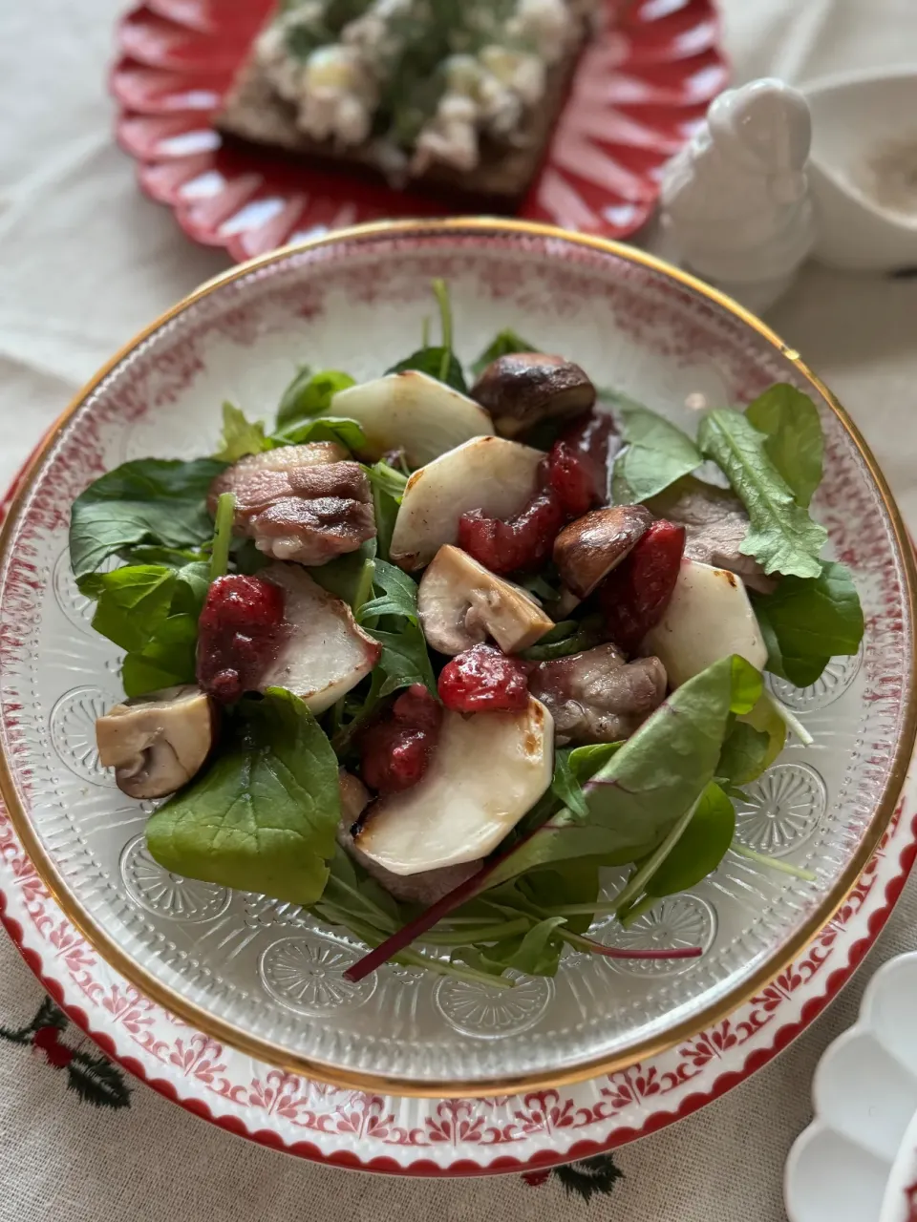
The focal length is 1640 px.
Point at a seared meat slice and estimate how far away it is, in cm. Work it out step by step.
Position in the image: (300, 501)
Edges: (210, 485), (374, 517)
Size in the image = √((374 - 210)² + (517 - 485)²) = 167 px
Physical size ≈ 4.1 cm
Distance from the camera = focal length · physical size / size in the image = 1640 · 4.1 / 167 = 40.3 cm
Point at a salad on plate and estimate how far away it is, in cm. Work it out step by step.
Position in the image: (461, 648)
Edges: (100, 721), (859, 599)
Size in the image = √((859 - 100)² + (721 - 599)²) = 769 px
Physical size ≈ 18.7 cm
Distance from the camera = focal length · physical size / size in the image = 1640 · 18.7 / 769 = 39.9 cm
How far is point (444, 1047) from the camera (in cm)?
38.8
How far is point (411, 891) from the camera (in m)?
0.389
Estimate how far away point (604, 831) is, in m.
0.378
